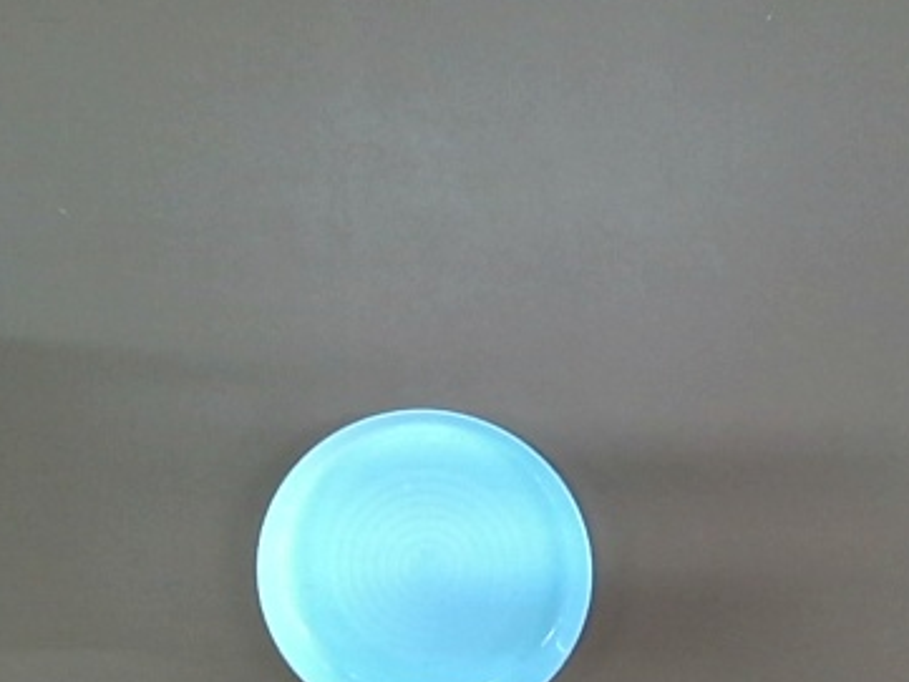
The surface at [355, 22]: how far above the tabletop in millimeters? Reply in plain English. It's 0 mm up.
